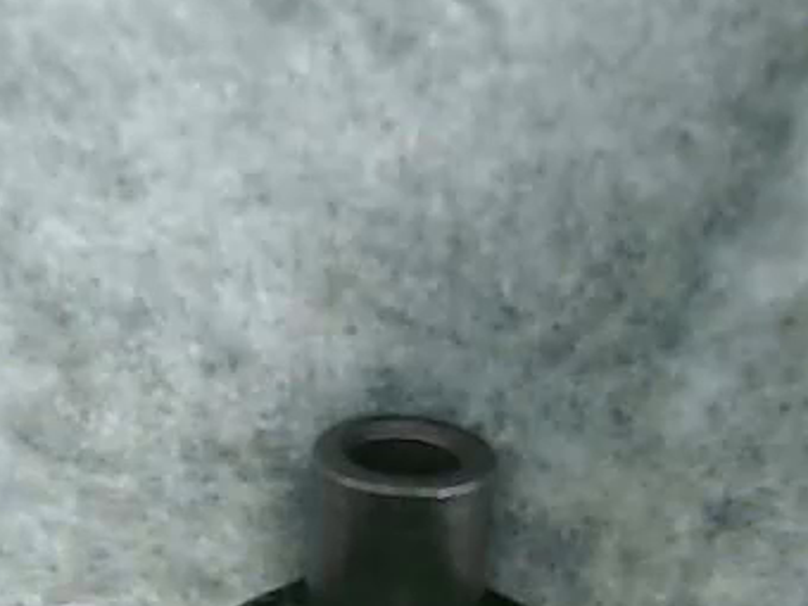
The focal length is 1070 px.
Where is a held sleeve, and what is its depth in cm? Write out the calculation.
Location: (402, 507)
Endpoints: (311, 591), (479, 603)
Span in pixels = √((479 - 311)² + (603 - 591)²) = 168 px
Actual span ≈ 1.7 cm
Distance from the camera = focal length · actual span / span in pixels = 1070 · 1.7 / 168 = 10.8 cm
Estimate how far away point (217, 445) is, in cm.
11.4
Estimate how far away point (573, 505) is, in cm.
11.5
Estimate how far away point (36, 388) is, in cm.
11.2
